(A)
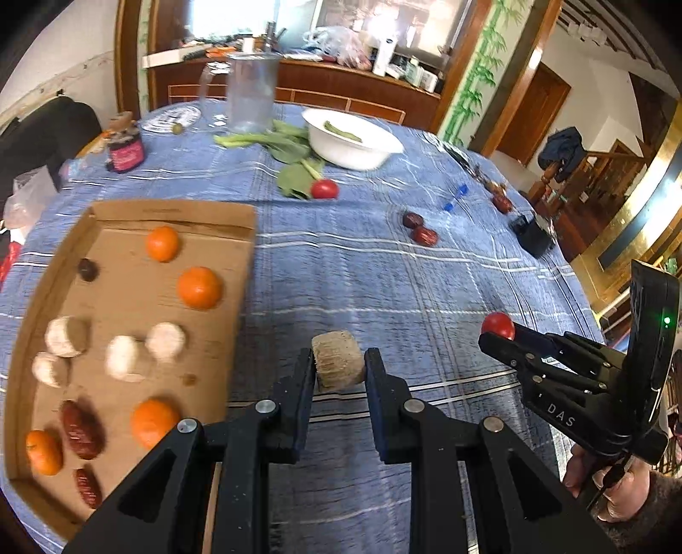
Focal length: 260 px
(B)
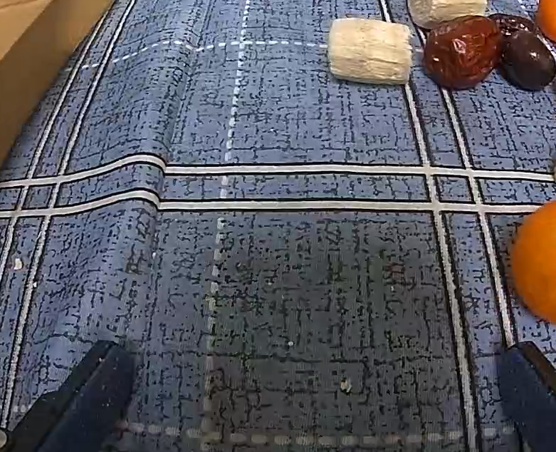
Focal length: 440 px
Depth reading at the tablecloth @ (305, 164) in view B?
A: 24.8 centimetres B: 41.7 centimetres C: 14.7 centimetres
C
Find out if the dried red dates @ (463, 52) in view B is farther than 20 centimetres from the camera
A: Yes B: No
B
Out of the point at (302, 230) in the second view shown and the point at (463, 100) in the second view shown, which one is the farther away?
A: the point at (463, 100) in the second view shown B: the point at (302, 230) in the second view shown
A
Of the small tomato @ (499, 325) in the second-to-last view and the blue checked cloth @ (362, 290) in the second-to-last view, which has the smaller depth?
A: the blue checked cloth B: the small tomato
B
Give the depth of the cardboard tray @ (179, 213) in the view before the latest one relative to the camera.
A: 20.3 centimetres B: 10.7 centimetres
A
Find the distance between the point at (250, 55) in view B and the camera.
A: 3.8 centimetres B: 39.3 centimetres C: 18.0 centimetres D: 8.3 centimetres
C
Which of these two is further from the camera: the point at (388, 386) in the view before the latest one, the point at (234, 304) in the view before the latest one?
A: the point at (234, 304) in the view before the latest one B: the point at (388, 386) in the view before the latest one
A
